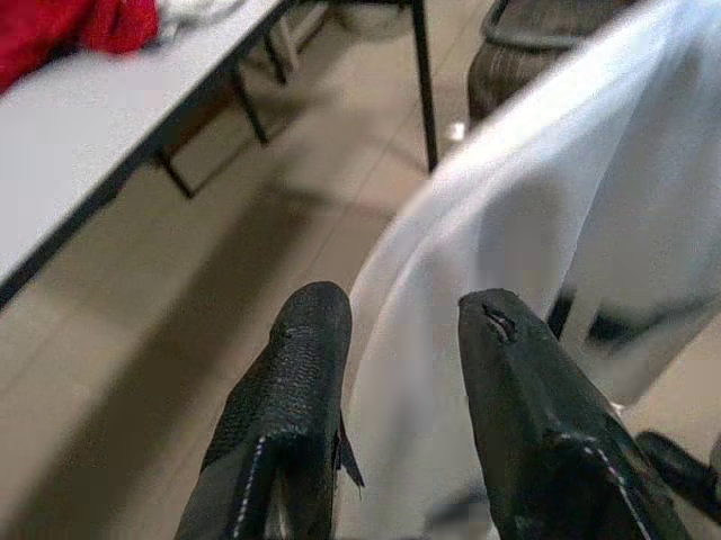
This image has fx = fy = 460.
Q: What is the distance between the camera and point column 20, row 239? Tell me briefly.
A: Point column 20, row 239 is at a depth of 0.336 m.
Q: camera to point column 106, row 45 distance pls
Tell me briefly.
A: In this image, the depth of point column 106, row 45 is roughly 0.468 m.
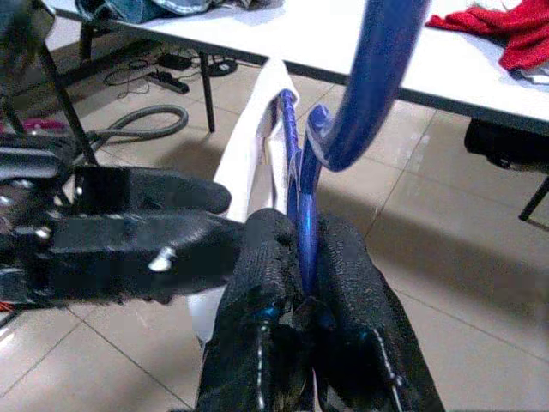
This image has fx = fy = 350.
Q: What is the distance between the camera and point column 165, row 188? Tell me briefly.
A: Point column 165, row 188 is at a depth of 0.163 m.
Q: camera to point column 45, row 356 distance pls
Tell me briefly.
A: In this image, the depth of point column 45, row 356 is roughly 0.950 m.
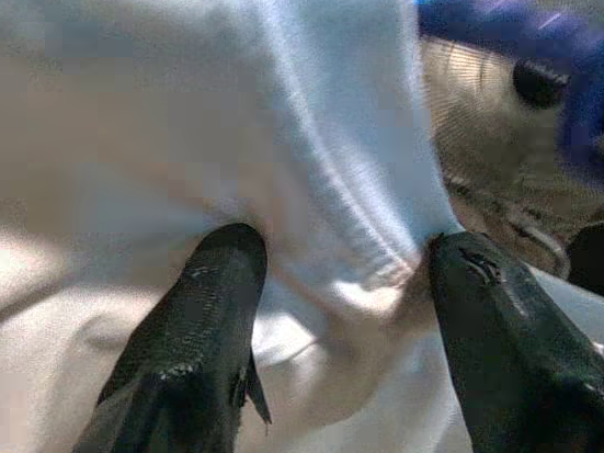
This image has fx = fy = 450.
Q: What is the distance between the camera and the white hem at column 341, row 227? Tell me briefly.
A: The white hem at column 341, row 227 is at a depth of 0.086 m.
Q: camera to point column 481, row 283 distance pls
Tell me briefly.
A: In this image, the depth of point column 481, row 283 is roughly 0.072 m.
